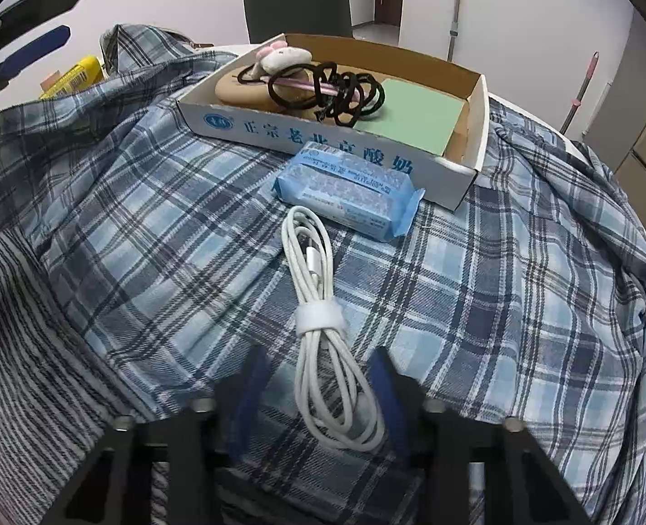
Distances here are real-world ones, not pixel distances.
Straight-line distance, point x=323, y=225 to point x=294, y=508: 0.154 meters.
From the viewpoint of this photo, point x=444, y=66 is 0.225 meters away.
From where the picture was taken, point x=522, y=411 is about 0.110 meters away.
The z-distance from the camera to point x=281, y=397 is 0.120 meters.
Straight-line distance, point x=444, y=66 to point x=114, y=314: 0.364 meters.
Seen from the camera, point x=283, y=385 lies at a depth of 0.124 meters.
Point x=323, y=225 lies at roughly 0.169 meters from the camera.
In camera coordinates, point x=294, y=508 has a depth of 0.087 meters.
